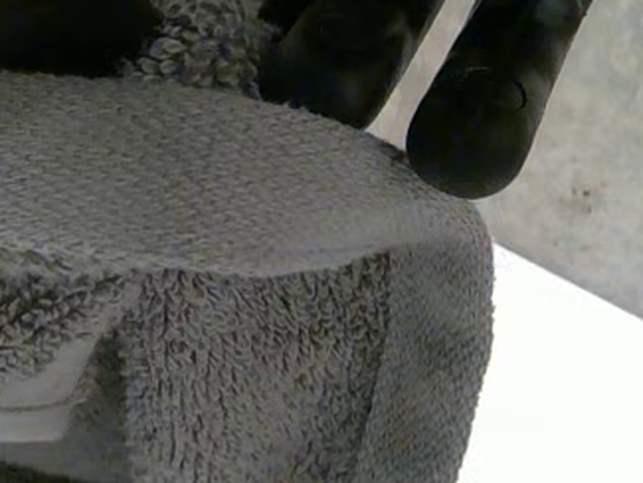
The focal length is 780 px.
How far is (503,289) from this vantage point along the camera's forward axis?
0.674 metres

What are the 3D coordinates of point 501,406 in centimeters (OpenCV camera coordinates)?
(11.8, 11.0, 54.6)

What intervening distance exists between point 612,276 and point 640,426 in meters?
0.167

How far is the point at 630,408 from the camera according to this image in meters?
0.586

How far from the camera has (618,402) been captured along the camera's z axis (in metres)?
0.588

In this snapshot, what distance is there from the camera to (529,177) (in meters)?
0.714

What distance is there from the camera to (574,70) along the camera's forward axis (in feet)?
2.194

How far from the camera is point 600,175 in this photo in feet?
2.244

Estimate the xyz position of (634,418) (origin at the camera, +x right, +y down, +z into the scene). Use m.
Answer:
(0.215, 0.122, 0.578)

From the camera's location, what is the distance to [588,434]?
0.550 m

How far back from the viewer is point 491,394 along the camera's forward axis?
554 mm

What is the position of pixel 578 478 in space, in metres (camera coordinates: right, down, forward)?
(0.157, 0.146, 0.513)

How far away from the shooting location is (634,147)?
0.664m
